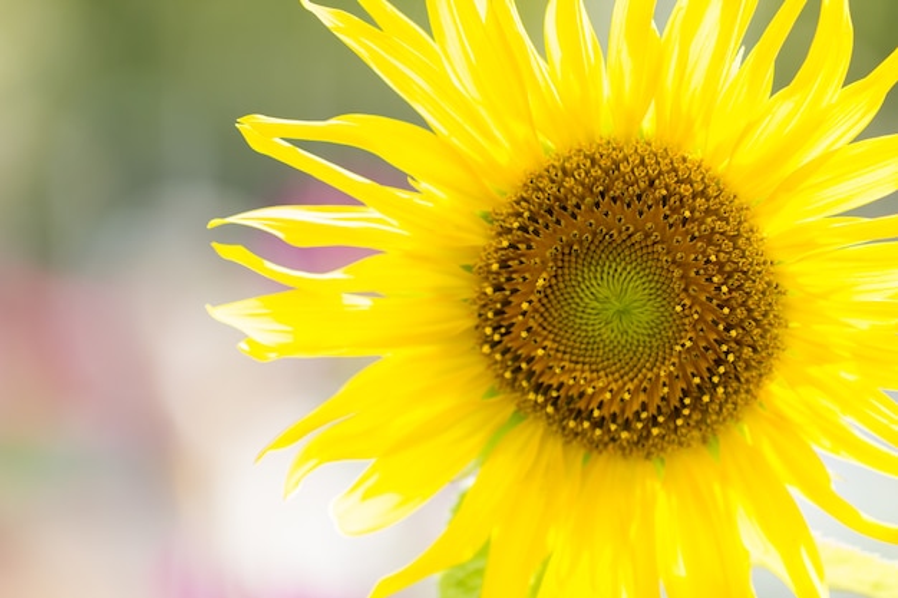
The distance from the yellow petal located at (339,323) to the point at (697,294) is 8.5 cm.
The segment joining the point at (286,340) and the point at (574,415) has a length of 7.4 cm.
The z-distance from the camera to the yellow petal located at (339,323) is 37.4 cm.
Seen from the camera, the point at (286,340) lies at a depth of 36.8 cm.
